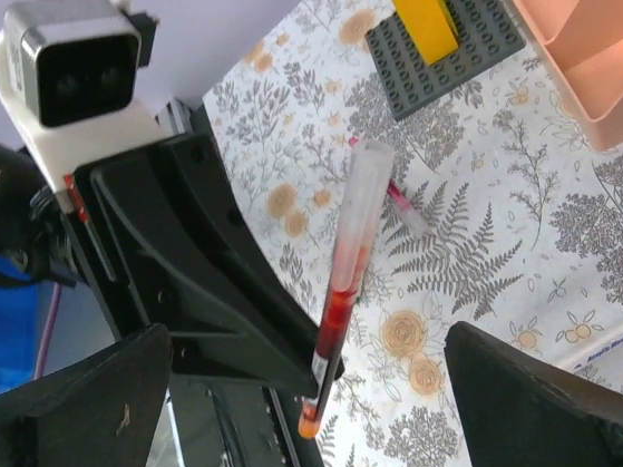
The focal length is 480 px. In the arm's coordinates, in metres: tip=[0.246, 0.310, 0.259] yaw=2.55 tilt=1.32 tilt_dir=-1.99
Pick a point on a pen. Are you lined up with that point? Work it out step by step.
Pen: pixel (342, 297)
Where the gripper would land if lowered straight down: (335, 342)
Offset right in the picture ~ 0.011 m
Offset up in the picture ~ 0.011 m
Picture right, in the arm's axes = (cos(yaw), sin(yaw)) = (cos(2.55), sin(2.55)) = (-0.830, 0.558)
Picture up, in the arm's axes = (-sin(yaw), cos(yaw)) = (-0.558, -0.830)
Move = offset right * picture right + offset up * picture up = 0.011 * (-0.830, 0.558) + 0.011 * (-0.558, -0.830) = (-0.015, -0.003) m
Target = tip + move = (0.246, 0.310) + (-0.015, -0.003) = (0.231, 0.307) m
Length of the move = sqrt((-0.015)**2 + (-0.003)**2) = 0.015 m
Lined up (within 0.02 m)? 0.015 < 0.02, so yes
